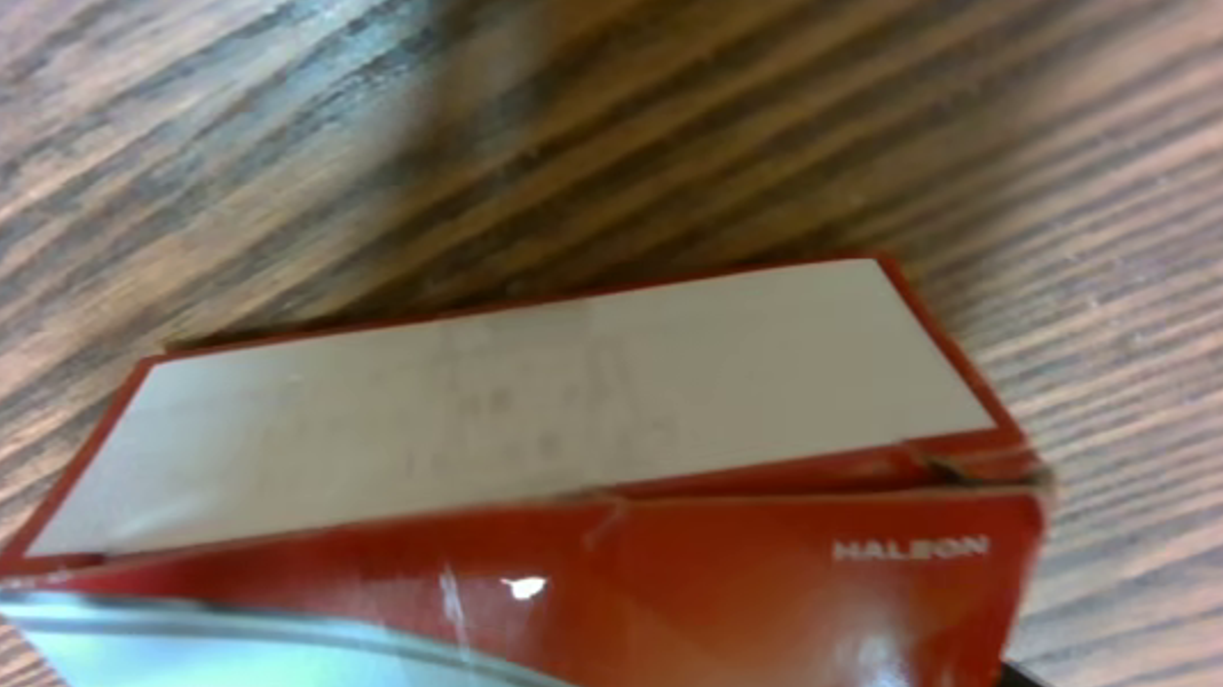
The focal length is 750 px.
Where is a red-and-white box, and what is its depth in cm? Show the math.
Location: (596, 541)
Edges: (23, 528), (1040, 522)
Span in pixels = sqrt((1040 - 23)^2 + (528 - 522)^2) = 1017 px
Actual span: about 7.0 cm
Depth = focal length * actual span / span in pixels = 750 * 7.0 / 1017 = 5.2 cm
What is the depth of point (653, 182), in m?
0.07
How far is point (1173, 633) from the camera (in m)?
0.10
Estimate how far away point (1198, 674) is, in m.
0.11
